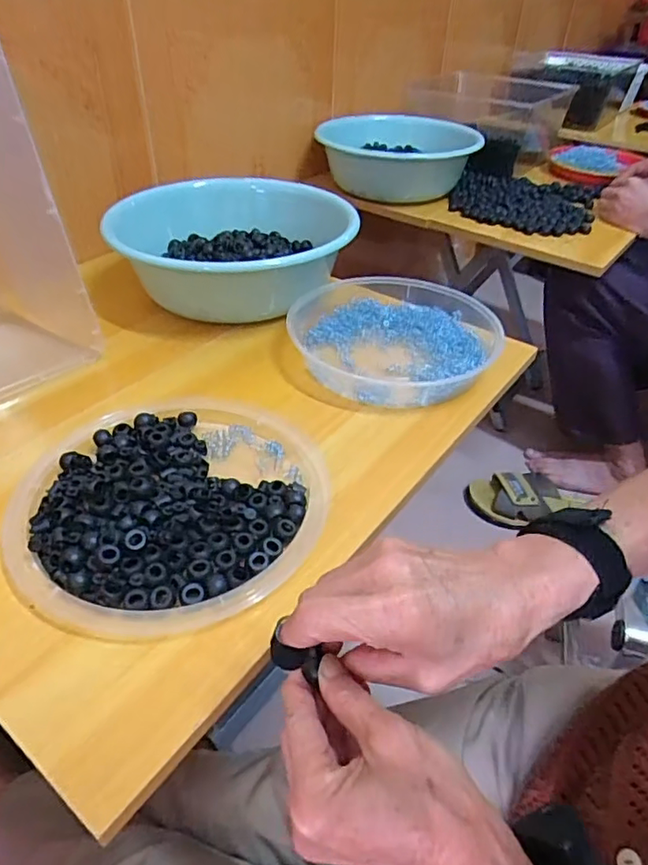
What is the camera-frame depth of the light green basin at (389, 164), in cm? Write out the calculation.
Opposite edges: (313, 138), (484, 138)
Actual size parallel to the image plane ≈ 32.0 cm
Size in the image = 484 − 313 = 171 px
Focal length ≈ 560 px
Depth = focal length × actual size / size in the image = 560 × 32.0 / 171 = 104.8 cm
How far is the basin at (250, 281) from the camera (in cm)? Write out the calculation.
Opposite edges: (99, 229), (360, 229)
Actual size parallel to the image plane ≈ 33.0 cm
Size in the image = 360 − 99 = 261 px
Depth = focal length × actual size / size in the image = 560 × 33.0 / 261 = 70.8 cm
